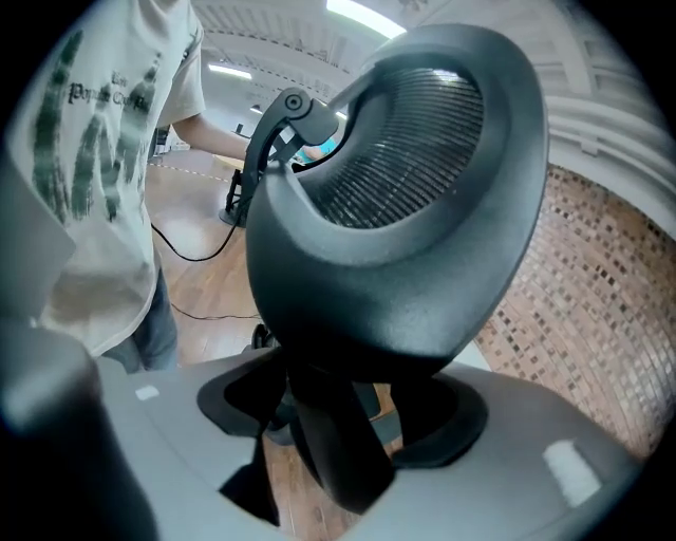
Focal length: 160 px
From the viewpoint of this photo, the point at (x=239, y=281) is one hundred twenty-three centimetres away.
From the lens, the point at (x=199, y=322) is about eighty-two centimetres away.
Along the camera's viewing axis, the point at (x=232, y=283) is one hundred seventeen centimetres out.
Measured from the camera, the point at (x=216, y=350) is seventy-eight centimetres away.
